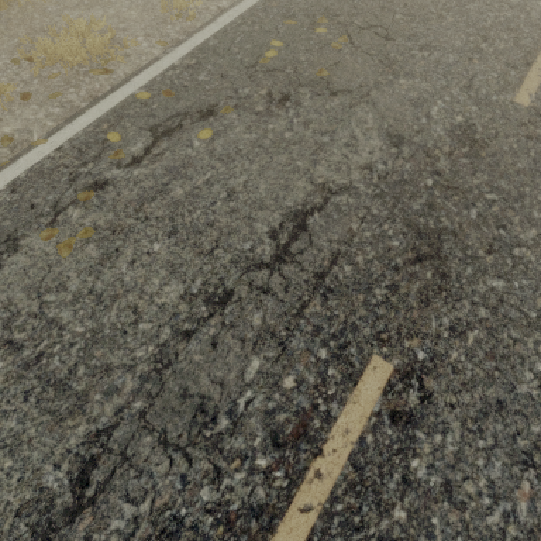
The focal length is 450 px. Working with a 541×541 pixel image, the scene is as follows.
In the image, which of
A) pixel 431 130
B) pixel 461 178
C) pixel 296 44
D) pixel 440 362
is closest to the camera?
pixel 440 362

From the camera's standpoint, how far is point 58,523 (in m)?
3.02

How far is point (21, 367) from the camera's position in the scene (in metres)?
3.45

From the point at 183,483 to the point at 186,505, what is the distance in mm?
117

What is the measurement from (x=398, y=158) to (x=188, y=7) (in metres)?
3.62

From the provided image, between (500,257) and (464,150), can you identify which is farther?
(464,150)

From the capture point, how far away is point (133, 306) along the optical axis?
3.63 metres

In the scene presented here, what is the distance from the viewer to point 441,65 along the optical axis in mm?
4947

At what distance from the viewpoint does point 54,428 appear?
3.26 m

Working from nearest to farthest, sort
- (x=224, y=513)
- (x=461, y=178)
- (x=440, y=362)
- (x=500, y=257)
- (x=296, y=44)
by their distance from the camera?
1. (x=224, y=513)
2. (x=440, y=362)
3. (x=500, y=257)
4. (x=461, y=178)
5. (x=296, y=44)

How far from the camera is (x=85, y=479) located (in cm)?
311

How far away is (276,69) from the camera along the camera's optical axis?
4.92 m

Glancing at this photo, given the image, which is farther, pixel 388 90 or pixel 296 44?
pixel 296 44

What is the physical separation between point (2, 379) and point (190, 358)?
1.24 meters

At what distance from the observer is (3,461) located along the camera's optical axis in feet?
10.5

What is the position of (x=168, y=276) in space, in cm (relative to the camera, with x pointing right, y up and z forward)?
(-79, -2, 374)

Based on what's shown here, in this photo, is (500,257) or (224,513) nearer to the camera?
(224,513)

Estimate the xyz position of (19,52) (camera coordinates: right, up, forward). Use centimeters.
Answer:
(-276, 245, 513)

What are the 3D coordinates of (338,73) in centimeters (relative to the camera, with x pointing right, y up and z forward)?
(79, 226, 488)

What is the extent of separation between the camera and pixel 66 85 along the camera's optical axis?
5.03 metres

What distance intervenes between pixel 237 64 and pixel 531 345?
4.14 metres

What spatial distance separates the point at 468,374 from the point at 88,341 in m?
2.80

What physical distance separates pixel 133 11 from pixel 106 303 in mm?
4124
